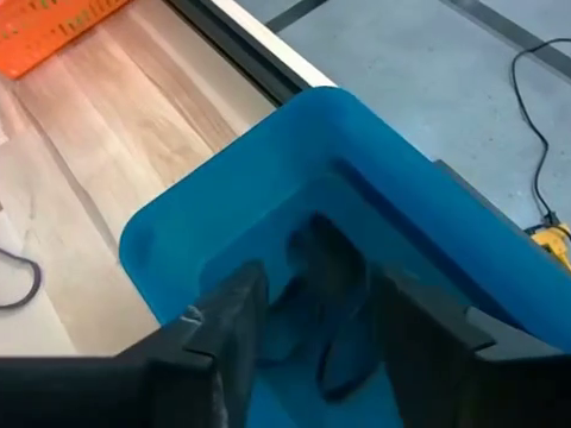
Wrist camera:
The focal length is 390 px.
to point at the orange basket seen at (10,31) how must the gripper move in left right and up down
Report lengths in mm. Answer: 207 millimetres to the left and 79 millimetres up.
find the forward offset of the orange basket from the fingertips along the gripper's axis
Report lengths in mm. Answer: It's 203 millimetres.
